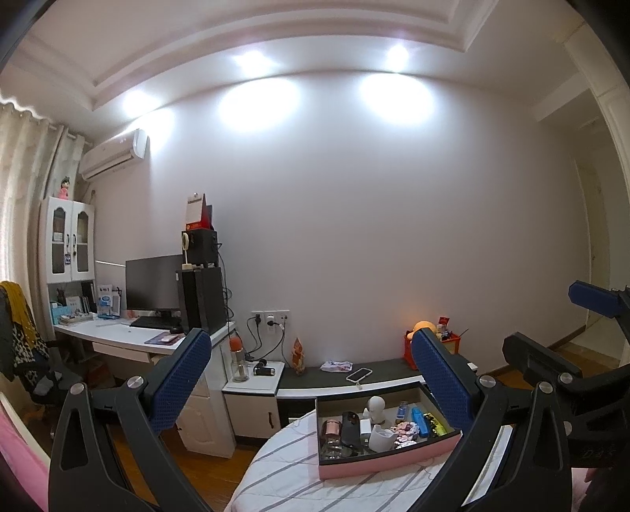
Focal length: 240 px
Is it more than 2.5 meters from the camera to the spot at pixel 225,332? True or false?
False
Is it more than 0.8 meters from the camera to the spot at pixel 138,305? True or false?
True
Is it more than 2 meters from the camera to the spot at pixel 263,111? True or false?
False
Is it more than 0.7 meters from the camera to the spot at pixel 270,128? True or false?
True
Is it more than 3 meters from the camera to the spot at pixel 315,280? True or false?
False
